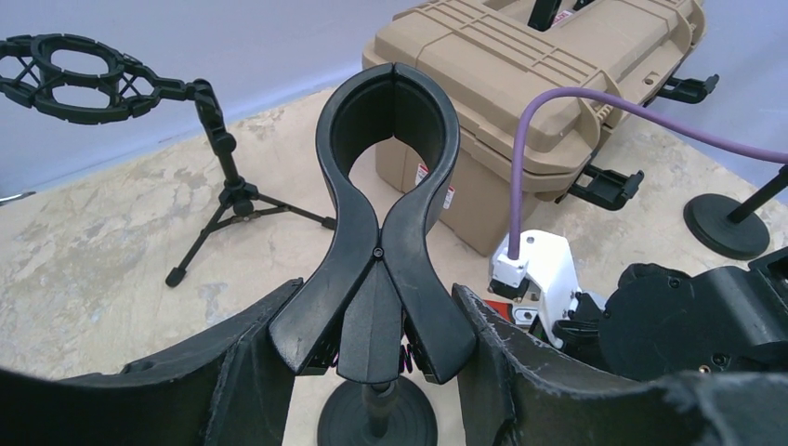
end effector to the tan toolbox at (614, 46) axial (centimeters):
32.8
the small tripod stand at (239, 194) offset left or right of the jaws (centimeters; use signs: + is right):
-17.0
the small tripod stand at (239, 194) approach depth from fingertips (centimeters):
24.0
